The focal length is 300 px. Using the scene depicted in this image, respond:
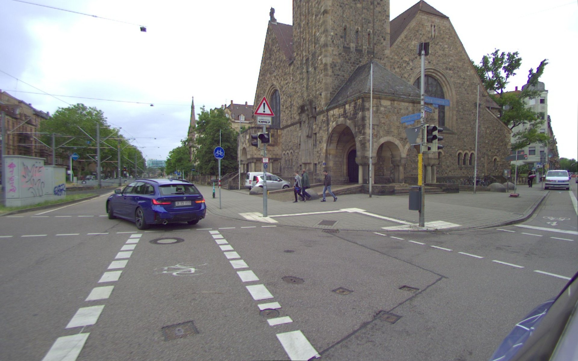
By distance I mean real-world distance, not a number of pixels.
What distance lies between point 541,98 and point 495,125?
3856cm

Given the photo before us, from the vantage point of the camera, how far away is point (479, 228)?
368 inches

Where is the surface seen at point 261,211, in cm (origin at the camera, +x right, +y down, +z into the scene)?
(-104, 145, 1301)

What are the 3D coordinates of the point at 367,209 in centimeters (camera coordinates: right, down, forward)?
(364, 138, 1328)

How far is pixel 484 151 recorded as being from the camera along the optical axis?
35.6m

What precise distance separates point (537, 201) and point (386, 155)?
12.9 m

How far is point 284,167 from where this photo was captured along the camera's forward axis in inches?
1351

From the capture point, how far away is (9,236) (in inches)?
285

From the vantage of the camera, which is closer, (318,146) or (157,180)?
(157,180)

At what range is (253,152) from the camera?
33861 mm

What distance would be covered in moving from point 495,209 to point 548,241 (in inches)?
229

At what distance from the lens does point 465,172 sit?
3432cm

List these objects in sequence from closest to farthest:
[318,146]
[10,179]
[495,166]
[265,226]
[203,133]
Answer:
[265,226], [10,179], [318,146], [495,166], [203,133]

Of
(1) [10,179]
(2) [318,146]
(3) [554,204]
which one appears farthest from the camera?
(2) [318,146]

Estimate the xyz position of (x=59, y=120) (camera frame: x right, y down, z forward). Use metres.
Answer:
(-57.67, -13.89, 76.27)

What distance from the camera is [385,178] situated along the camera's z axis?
91.3 feet

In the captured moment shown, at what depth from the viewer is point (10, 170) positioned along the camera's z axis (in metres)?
12.2

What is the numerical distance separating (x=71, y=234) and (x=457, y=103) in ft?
123

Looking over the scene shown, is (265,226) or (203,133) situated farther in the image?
(203,133)

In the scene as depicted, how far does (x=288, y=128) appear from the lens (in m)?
33.0

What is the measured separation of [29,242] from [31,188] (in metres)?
8.56

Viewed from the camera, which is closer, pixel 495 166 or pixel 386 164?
pixel 386 164

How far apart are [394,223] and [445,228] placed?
1.52 m
